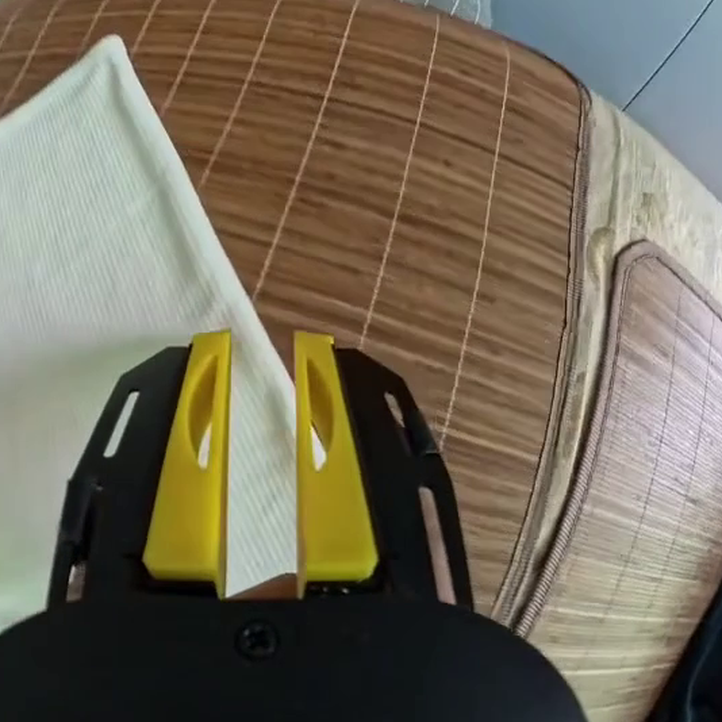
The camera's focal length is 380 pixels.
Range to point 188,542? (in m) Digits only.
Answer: 0.058
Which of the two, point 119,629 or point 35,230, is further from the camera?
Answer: point 35,230
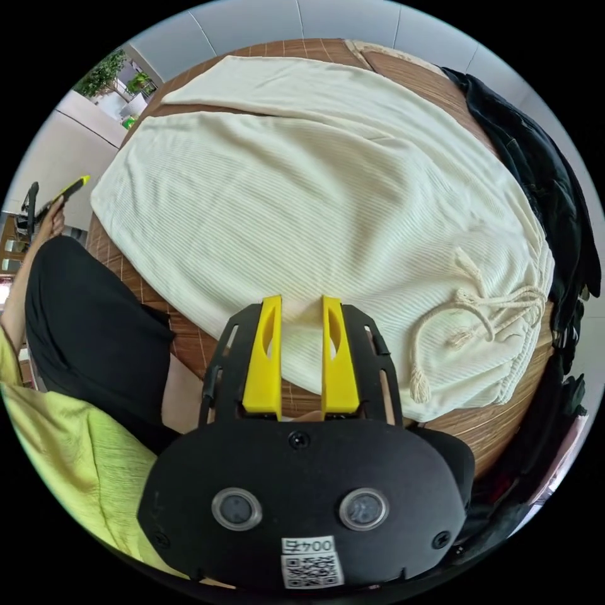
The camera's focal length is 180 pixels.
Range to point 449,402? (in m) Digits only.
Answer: 0.126
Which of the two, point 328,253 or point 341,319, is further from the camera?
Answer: point 328,253
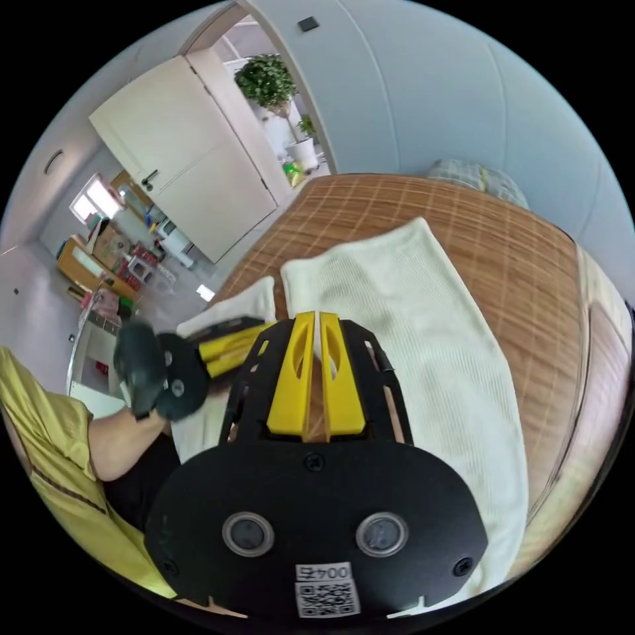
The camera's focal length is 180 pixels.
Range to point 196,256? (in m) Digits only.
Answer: 1.466
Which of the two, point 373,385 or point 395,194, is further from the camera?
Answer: point 395,194
